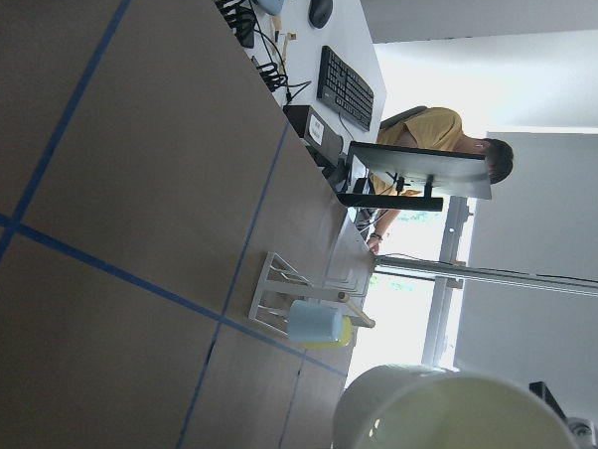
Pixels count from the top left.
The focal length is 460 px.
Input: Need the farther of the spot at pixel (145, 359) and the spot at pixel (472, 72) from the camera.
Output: The spot at pixel (472, 72).
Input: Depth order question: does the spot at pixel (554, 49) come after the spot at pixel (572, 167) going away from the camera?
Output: No.
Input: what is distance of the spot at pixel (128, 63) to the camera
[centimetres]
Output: Roughly 58.7 centimetres.
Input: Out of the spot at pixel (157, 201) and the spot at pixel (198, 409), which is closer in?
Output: The spot at pixel (157, 201).
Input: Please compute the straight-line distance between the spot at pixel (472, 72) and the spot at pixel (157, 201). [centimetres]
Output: Roughly 220.3 centimetres.
